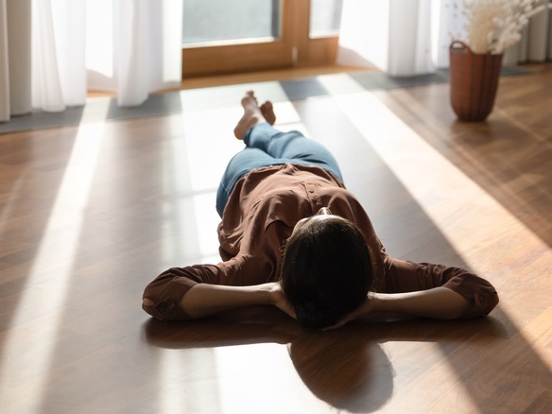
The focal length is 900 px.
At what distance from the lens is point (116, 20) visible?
12.7 ft

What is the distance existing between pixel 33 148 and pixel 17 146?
0.06m

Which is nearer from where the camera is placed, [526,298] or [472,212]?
[526,298]

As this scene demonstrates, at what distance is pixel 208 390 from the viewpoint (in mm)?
1643

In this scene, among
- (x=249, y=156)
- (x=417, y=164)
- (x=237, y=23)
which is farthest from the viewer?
(x=237, y=23)

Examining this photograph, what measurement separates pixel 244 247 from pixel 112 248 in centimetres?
46

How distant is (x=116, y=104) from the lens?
3.95 metres

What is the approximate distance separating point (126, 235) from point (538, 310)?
1080 mm

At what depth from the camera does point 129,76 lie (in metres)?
3.89

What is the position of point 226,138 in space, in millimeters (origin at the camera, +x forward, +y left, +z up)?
(3442, 188, 260)

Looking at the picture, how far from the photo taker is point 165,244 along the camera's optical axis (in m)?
2.36

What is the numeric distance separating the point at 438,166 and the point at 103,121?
136cm

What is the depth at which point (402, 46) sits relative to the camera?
479 centimetres

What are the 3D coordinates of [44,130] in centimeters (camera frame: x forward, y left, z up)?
(347, 88, 29)

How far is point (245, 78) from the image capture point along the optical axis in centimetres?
462

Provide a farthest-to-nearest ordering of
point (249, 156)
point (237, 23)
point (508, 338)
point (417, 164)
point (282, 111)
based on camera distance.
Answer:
point (237, 23) > point (282, 111) > point (417, 164) > point (249, 156) > point (508, 338)

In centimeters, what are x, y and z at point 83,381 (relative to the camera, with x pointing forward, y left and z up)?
(166, 35, -32)

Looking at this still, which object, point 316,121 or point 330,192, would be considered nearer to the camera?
point 330,192

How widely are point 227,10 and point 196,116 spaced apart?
3.58 ft

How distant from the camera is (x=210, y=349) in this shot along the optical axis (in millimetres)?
1803

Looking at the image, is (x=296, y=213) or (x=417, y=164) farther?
(x=417, y=164)

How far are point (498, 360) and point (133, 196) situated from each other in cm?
136

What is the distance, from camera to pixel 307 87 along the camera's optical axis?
440 cm
